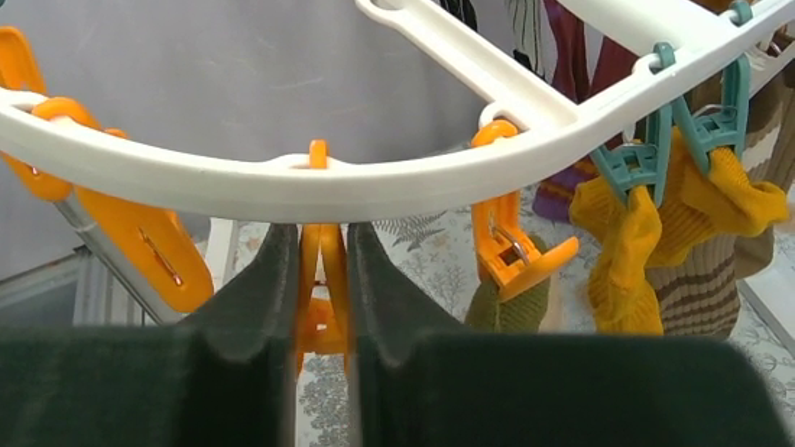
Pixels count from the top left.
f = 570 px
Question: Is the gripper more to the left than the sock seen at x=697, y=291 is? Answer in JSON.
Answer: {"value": true}

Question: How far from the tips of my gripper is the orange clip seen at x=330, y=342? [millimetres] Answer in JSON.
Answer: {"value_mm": 35}

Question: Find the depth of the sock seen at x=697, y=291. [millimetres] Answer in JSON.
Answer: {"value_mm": 391}

